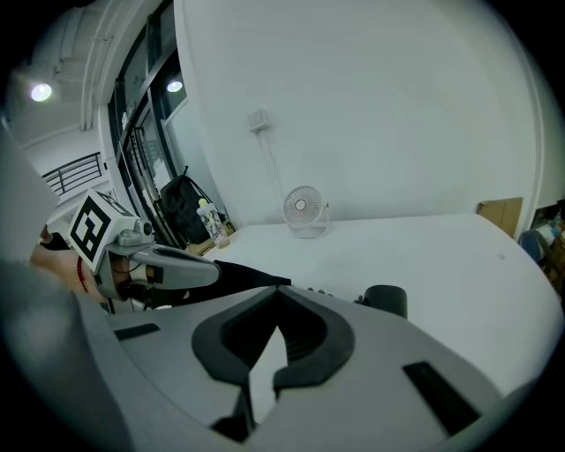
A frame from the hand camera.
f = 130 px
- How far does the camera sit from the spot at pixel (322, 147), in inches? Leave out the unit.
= 19.2
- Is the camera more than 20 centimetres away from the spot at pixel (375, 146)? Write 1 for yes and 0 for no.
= 1
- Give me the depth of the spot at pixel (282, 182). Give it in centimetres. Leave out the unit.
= 62.0
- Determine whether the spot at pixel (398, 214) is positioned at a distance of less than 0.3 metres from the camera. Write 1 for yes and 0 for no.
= 0
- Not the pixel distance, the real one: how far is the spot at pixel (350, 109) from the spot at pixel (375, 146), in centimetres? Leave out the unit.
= 16.9
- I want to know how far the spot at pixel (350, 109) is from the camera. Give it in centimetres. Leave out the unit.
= 38.1
